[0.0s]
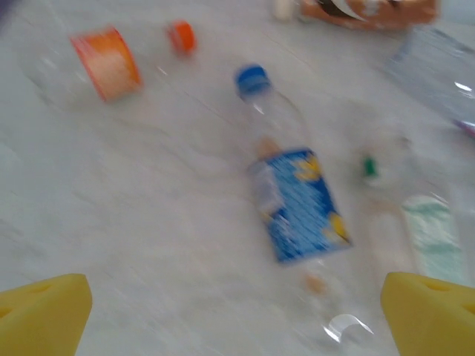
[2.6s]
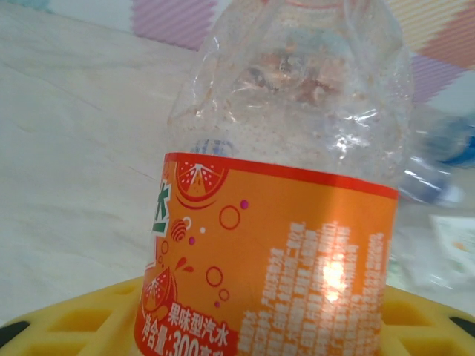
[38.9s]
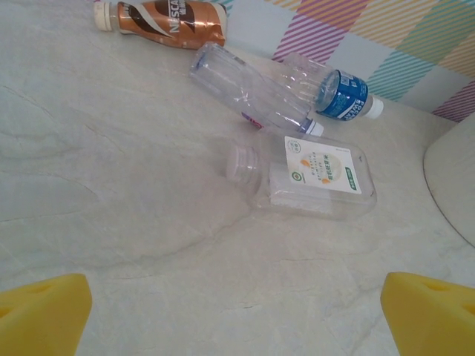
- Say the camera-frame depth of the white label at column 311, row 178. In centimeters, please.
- about 30.2 centimetres
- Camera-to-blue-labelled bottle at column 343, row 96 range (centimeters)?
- about 39.1 centimetres
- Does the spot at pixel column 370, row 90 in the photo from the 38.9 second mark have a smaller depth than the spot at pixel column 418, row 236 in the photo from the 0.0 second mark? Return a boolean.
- false
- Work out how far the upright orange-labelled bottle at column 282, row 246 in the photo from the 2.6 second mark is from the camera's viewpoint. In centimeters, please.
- about 4.8 centimetres
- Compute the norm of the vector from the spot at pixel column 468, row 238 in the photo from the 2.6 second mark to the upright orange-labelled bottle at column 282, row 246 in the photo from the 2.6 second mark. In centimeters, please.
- about 34.1 centimetres
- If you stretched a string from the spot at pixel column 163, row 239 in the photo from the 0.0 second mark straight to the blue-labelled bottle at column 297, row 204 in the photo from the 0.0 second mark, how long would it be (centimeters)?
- about 12.2 centimetres
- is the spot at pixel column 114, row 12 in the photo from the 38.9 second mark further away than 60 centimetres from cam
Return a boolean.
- false
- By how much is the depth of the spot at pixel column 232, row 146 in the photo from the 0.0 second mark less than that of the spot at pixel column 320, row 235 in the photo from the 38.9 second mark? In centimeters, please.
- 5.1 centimetres
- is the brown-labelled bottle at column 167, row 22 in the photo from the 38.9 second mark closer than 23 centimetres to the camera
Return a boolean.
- false
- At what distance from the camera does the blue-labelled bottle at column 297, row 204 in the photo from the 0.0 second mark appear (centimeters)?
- about 20.5 centimetres
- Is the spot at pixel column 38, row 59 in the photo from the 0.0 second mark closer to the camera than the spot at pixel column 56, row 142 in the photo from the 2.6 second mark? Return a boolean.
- false
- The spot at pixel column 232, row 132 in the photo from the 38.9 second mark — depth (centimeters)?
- about 36.6 centimetres
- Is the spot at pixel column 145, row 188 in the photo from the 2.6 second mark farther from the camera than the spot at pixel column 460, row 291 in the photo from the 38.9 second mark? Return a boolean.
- true
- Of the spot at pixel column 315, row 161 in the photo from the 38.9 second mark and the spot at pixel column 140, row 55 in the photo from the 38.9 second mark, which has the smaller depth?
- the spot at pixel column 315, row 161 in the photo from the 38.9 second mark
